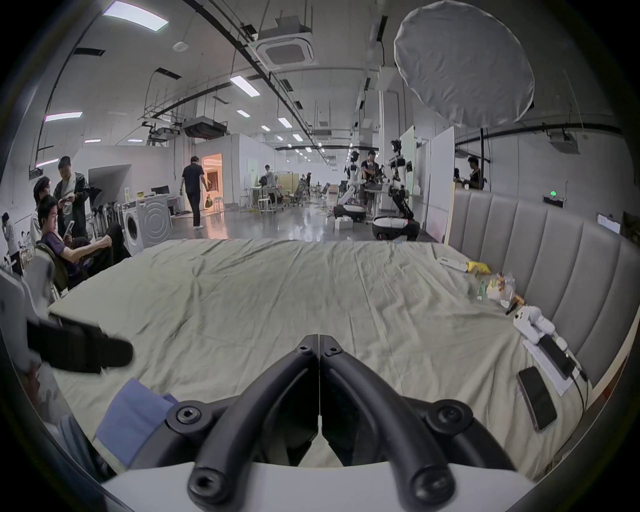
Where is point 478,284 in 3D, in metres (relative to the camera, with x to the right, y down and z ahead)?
(0.584, 0.105, 0.535)

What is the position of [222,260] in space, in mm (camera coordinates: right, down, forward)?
(-432, 21, 764)

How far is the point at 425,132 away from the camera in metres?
5.065

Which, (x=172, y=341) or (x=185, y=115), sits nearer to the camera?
(x=172, y=341)

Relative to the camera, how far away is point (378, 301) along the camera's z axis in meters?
0.506

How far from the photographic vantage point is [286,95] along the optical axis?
5.158 meters

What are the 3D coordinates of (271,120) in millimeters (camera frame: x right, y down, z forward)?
(-1951, -5432, 6172)

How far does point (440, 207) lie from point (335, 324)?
2.952 m

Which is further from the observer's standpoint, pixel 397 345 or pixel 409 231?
pixel 409 231

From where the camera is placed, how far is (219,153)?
5.960 metres

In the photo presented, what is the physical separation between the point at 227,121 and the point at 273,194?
3.824 m

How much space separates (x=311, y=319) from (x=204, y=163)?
8.241 metres

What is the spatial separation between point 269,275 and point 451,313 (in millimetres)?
590

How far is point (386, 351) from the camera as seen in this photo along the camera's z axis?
338mm

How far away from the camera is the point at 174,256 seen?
2.645 feet

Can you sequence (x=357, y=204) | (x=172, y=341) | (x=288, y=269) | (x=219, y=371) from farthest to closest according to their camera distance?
(x=357, y=204) > (x=288, y=269) > (x=172, y=341) > (x=219, y=371)

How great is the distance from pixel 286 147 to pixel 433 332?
7.718 meters

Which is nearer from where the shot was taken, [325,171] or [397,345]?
[397,345]

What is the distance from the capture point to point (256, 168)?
6.922 metres

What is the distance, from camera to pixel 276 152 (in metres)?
6.690

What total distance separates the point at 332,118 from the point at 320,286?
809.9cm

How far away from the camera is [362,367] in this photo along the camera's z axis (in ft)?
0.235

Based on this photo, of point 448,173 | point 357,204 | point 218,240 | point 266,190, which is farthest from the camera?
point 266,190
